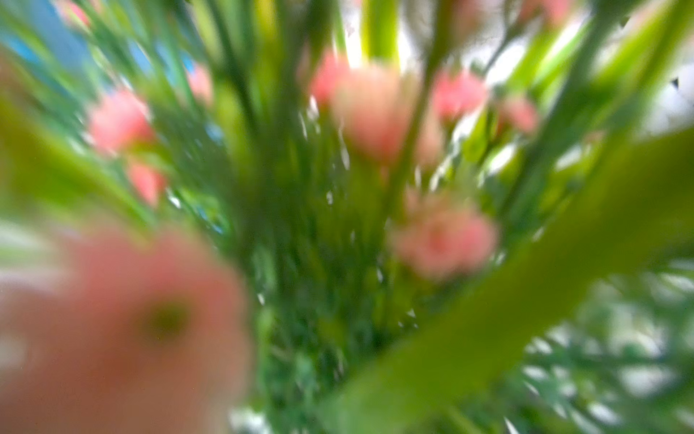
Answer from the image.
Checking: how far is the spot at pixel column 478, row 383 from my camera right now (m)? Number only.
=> 0.081
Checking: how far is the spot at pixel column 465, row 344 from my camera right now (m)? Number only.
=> 0.078
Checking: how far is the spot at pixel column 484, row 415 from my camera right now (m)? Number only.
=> 0.081
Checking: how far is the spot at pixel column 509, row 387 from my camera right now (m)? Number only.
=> 0.069
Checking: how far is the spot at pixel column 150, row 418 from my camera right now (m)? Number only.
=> 0.060
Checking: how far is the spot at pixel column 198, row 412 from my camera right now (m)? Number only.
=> 0.082
